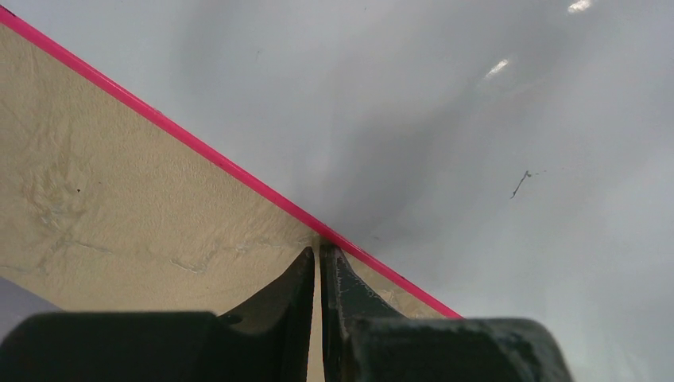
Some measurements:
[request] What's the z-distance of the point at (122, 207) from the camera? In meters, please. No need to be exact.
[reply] 0.15 meters.
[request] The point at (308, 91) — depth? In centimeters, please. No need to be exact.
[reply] 11 centimeters.
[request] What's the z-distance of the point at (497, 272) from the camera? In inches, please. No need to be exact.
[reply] 6 inches.
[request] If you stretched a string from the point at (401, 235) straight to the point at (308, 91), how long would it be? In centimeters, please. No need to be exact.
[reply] 7 centimeters.
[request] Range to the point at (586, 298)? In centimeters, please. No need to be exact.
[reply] 14 centimeters.
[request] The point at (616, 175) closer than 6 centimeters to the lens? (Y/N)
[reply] N.
